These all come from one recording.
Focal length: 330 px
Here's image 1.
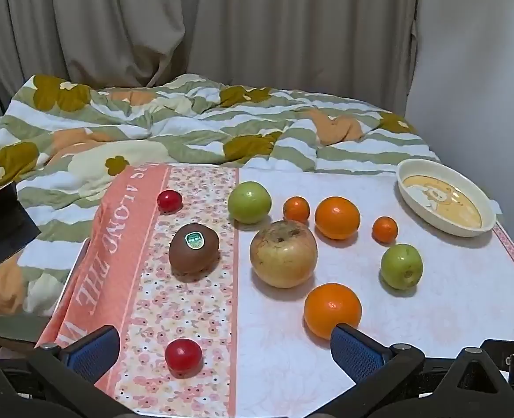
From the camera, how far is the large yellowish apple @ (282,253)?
I'd say 0.320 metres.
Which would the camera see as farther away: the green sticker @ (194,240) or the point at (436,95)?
The point at (436,95) sits farther back.
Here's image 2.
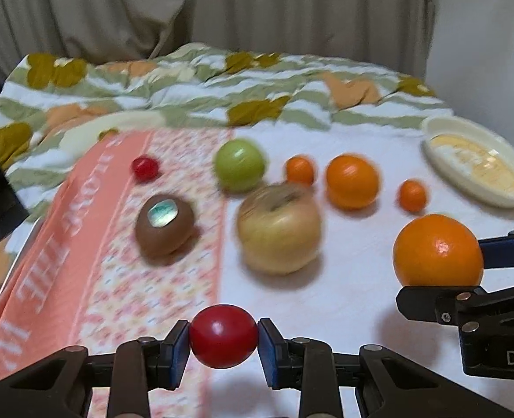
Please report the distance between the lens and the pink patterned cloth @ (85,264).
It's 0.274 metres away.
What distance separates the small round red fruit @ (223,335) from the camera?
0.131 metres.
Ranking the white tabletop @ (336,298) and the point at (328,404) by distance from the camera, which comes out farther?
The white tabletop @ (336,298) is deeper.
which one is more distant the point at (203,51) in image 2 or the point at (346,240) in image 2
I think the point at (203,51) in image 2.
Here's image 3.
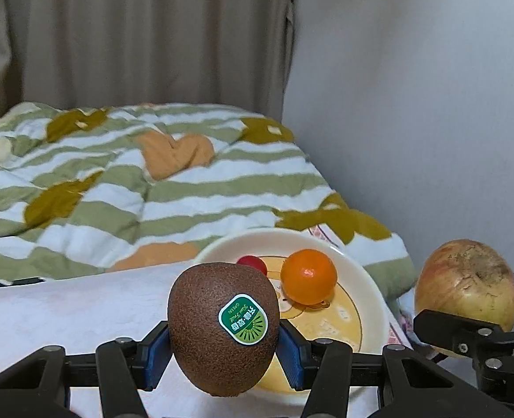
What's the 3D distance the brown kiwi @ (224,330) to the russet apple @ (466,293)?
~0.124 metres
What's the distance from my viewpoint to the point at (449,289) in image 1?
That's 0.370 metres.
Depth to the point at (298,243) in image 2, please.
The camera is 0.235 metres from the point at (298,243) in image 2.
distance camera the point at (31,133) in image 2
Roughly 0.808 metres from the viewpoint.
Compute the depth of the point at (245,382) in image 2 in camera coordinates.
I'd estimate 0.200 metres.
